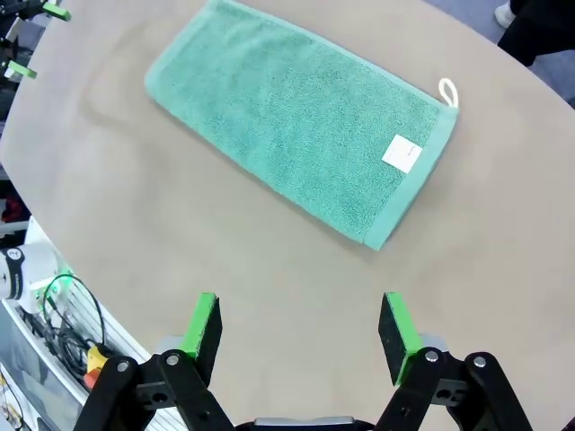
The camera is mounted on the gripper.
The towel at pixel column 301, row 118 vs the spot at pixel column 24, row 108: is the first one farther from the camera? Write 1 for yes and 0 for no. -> 0
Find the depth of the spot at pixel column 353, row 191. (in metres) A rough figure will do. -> 0.34 metres.
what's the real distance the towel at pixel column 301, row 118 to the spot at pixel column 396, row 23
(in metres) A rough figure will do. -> It comes to 0.16 metres.
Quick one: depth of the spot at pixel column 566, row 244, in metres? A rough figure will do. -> Approximately 0.27 metres.
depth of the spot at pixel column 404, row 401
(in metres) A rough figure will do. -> It's roughly 0.08 metres from the lens.
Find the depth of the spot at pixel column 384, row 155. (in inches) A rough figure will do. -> Approximately 13 inches.
